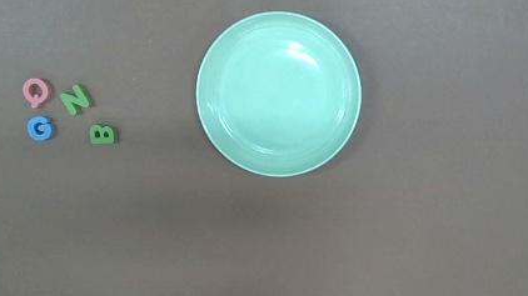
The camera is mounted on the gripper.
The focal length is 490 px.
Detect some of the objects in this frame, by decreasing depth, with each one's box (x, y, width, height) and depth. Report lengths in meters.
pink letter Q: [23, 79, 30, 30]; 0.617 m
green letter N: [60, 85, 31, 31]; 0.612 m
mint green plate: [196, 12, 166, 165]; 0.602 m

